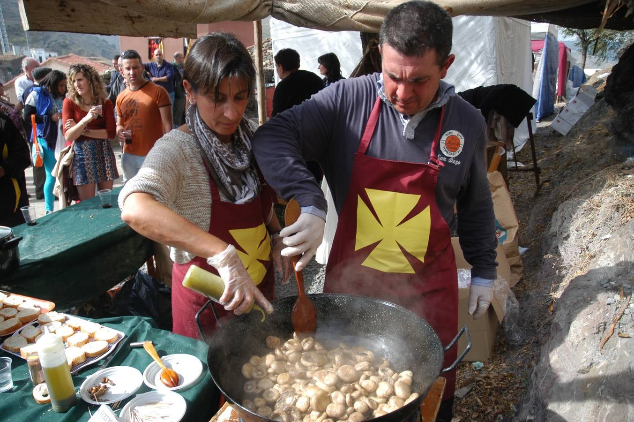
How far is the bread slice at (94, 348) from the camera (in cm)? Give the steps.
Edge pixels: (84, 352), (108, 344)
Real size across the line of sight ≈ 10.1 cm
Apparent size = √((108 − 84)² + (352 − 344)²) = 25 px
Focal length ≈ 430 px
Depth = focal length × real size / apparent size = 430 × 10.1 / 25 = 173.7 cm
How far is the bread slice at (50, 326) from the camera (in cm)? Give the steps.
Edge pixels: (41, 327), (62, 323)
Real size across the line of sight ≈ 9.0 cm
Apparent size = √((62 − 41)² + (327 − 323)²) = 21 px
Depth = focal length × real size / apparent size = 430 × 9.0 / 21 = 184.3 cm
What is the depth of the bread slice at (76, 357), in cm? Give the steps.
Edge pixels: (72, 346), (77, 365)
Real size across the line of sight ≈ 7.4 cm
Apparent size = √((77 − 72)² + (365 − 346)²) = 20 px
Depth = focal length × real size / apparent size = 430 × 7.4 / 20 = 159.1 cm
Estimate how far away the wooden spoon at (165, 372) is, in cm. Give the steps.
Edge pixels: (143, 344), (177, 386)
Real size across the line of sight ≈ 19.4 cm
Apparent size = √((177 − 143)² + (386 − 344)²) = 54 px
Depth = focal length × real size / apparent size = 430 × 19.4 / 54 = 154.5 cm
